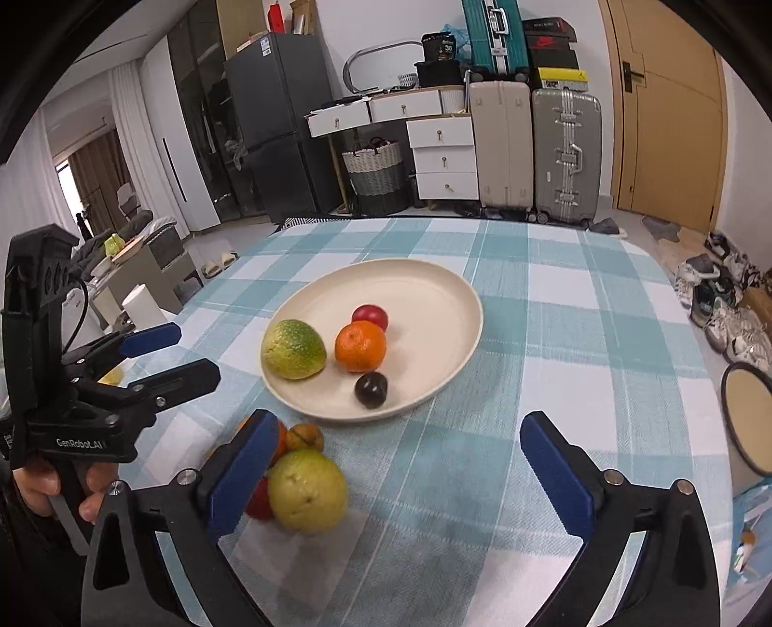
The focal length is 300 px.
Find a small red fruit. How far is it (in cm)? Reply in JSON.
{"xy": [374, 314], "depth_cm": 26.5}
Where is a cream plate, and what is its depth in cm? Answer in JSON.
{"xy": [433, 307], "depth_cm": 29.4}
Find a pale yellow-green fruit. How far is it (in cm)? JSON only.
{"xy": [307, 486], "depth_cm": 14.0}
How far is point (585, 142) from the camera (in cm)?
102.3
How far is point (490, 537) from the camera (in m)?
0.141
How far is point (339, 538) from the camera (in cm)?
15.4
